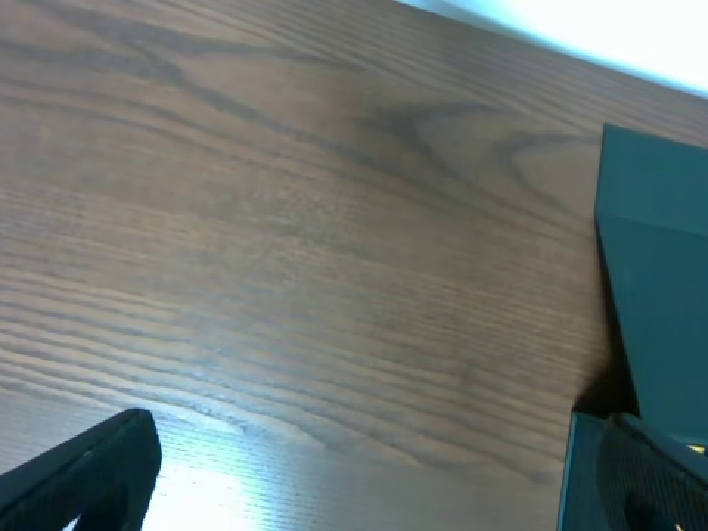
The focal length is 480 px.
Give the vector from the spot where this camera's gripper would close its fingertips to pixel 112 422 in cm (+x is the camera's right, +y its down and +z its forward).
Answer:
(-4.5, -0.6, -1.0)

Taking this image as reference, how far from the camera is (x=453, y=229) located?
1.229ft

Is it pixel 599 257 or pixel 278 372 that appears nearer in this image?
pixel 278 372

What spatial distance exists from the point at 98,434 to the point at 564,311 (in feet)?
1.201

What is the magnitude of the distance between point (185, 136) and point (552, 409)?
1.147 feet

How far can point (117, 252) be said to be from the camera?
34.4cm

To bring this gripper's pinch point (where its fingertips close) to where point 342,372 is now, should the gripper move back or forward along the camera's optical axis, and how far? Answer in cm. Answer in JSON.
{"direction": "forward", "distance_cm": 25.9}

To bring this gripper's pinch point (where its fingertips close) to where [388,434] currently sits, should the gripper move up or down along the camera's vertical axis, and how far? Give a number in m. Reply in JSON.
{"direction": "down", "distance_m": 0.091}

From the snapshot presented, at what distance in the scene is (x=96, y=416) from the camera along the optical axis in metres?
0.333

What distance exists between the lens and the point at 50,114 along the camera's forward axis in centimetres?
34.7

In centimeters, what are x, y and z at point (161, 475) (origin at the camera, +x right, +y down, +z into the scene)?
(-13.2, 14.5, 33.4)

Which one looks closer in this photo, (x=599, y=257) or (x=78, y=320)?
(x=78, y=320)

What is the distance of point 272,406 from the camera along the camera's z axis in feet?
1.137

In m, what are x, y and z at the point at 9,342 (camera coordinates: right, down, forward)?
(-0.233, 0.052, 0.331)

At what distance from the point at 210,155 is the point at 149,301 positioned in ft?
0.374

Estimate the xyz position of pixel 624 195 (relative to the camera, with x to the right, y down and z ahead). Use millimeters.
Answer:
(229, -59, 393)

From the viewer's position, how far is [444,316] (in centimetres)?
36.7

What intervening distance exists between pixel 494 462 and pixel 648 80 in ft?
1.152

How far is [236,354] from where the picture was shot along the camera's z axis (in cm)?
34.7

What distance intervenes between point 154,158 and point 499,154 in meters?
0.265

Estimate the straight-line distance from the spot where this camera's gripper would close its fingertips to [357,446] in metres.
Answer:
0.274

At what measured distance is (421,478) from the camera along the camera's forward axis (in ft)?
1.160

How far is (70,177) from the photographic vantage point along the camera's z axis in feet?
1.133

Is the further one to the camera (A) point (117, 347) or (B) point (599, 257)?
(B) point (599, 257)

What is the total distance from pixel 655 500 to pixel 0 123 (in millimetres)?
423
